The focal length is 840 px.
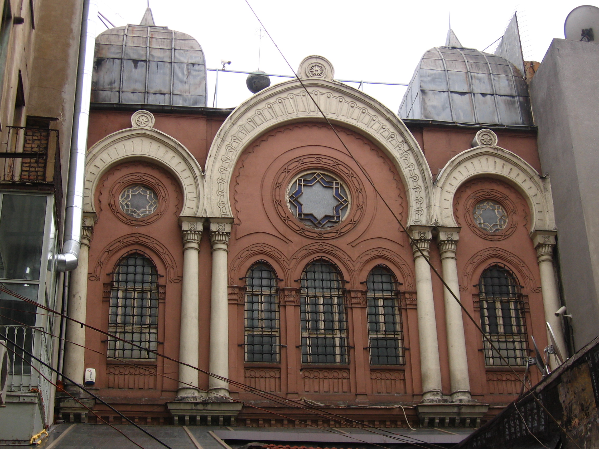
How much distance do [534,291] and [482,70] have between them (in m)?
7.65

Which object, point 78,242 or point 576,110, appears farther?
point 576,110

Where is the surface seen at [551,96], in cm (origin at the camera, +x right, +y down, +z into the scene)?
(741, -376, 2464)

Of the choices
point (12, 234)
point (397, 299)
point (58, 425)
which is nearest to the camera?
point (12, 234)

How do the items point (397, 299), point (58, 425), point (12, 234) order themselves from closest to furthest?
1. point (12, 234)
2. point (58, 425)
3. point (397, 299)

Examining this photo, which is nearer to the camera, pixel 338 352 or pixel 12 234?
pixel 12 234

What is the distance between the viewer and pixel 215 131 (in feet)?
77.8

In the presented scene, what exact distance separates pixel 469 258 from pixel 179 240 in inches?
316

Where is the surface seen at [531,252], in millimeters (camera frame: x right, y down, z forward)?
(6604, 798, 23844)

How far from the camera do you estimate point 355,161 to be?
2388 centimetres

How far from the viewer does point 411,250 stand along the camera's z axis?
76.5 feet

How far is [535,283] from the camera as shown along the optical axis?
23484mm

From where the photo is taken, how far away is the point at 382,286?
23109mm

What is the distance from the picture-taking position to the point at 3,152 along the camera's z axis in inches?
594

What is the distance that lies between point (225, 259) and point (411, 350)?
549 centimetres

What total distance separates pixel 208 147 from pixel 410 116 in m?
7.36

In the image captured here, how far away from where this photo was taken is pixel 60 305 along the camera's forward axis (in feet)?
65.7

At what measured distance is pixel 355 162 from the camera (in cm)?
2430

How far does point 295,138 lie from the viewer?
24.1 metres

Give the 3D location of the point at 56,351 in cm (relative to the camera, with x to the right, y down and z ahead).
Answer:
(-567, 297, 1958)

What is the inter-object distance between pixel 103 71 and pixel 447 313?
12.1m

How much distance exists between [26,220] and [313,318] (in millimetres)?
9249

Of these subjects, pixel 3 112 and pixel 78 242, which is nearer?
pixel 3 112
